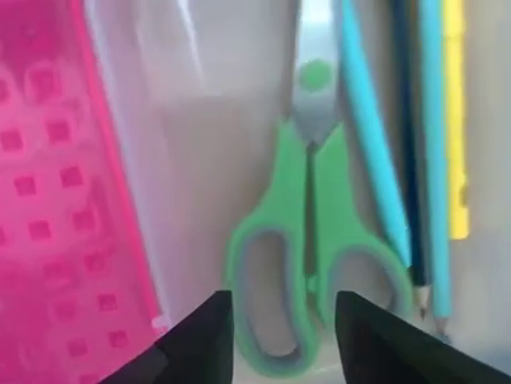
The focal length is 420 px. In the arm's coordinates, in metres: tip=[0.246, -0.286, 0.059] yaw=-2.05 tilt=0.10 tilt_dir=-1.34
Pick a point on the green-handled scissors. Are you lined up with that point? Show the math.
Green-handled scissors: pixel (334, 208)
Spot straight below the gripper: (263, 242)
Offset right in the picture ≈ 0.024 m
Offset up in the picture ≈ 0.016 m
Picture right, in the arm's axes = (cos(yaw), sin(yaw)) = (cos(-2.05), sin(-2.05)) = (-0.461, -0.887)
Picture up, in the arm's axes = (-sin(yaw), cos(yaw)) = (0.887, -0.461)
Move = offset right × picture right + offset up × picture up = 0.024 × (-0.461, -0.887) + 0.016 × (0.887, -0.461) = (0.003, -0.029) m
Target = tip + move = (0.246, -0.286) + (0.003, -0.029) = (0.249, -0.315) m
Distance to move = √(0.003² + (-0.029)²) = 0.029 m
Lined up (within 0.02 m)? 0.029 ≥ 0.02, so no
